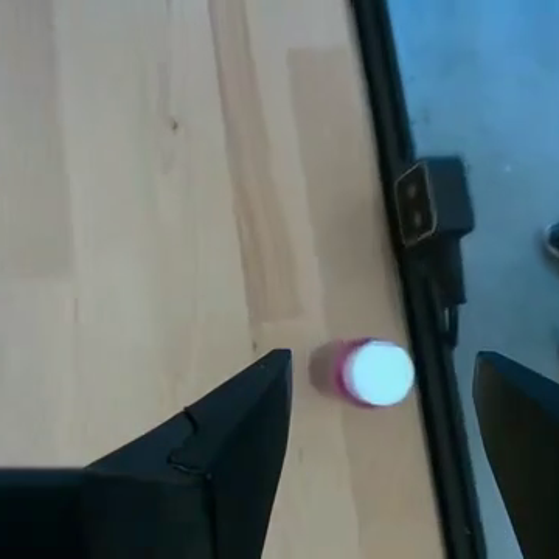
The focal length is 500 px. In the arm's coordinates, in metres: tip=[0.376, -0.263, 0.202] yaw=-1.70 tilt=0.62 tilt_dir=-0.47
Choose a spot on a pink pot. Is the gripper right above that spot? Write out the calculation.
Pink pot: at (365, 373)
Where the gripper would land: (276, 392)
Error right in the picture ≈ 0.027 m
Error up in the picture ≈ 0.005 m
Picture right, in the arm's axes = (cos(yaw), sin(yaw)) = (cos(-1.70), sin(-1.70)) = (-0.129, -0.992)
Picture up, in the arm's axes = (-sin(yaw), cos(yaw)) = (0.992, -0.129)
Move = error right * picture right + error up * picture up = 0.027 * (-0.129, -0.992) + 0.005 * (0.992, -0.129) = (0.001, -0.027) m
Target = tip + move = (0.376, -0.263) + (0.001, -0.027) = (0.377, -0.290) m
Distance to move = sqrt(0.001^2 + (-0.027)^2) = 0.027 m
Lined up (within 0.02 m)? 0.027 >= 0.02, so no
